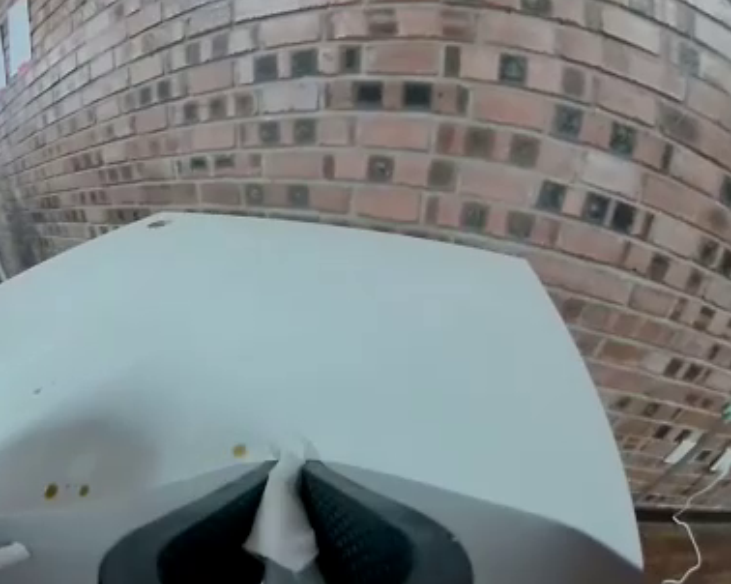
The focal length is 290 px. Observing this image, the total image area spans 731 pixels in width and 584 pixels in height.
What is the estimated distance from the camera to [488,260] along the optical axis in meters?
0.464

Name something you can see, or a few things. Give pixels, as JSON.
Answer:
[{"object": "brick wall", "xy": [445, 45]}, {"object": "white tissue", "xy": [281, 530]}]

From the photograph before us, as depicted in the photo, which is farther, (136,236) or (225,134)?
(225,134)

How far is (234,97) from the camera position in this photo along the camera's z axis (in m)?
0.474

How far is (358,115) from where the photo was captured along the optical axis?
462mm

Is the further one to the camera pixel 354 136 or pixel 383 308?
pixel 354 136

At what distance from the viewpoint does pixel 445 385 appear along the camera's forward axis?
21.7cm

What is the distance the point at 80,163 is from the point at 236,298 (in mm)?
888

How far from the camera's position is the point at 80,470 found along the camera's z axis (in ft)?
0.323

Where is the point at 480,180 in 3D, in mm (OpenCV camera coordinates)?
(191, -180, 472)

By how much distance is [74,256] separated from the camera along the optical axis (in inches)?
13.99

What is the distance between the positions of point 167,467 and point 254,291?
20.9cm

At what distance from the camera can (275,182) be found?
54.1cm

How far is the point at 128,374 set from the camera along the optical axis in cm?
17.1

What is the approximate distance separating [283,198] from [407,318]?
1.286ft

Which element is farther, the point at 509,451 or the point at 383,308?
the point at 383,308

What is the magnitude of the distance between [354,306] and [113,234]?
0.540 meters

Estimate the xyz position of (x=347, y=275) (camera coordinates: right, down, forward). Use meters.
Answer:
(-0.022, -0.020, 0.360)
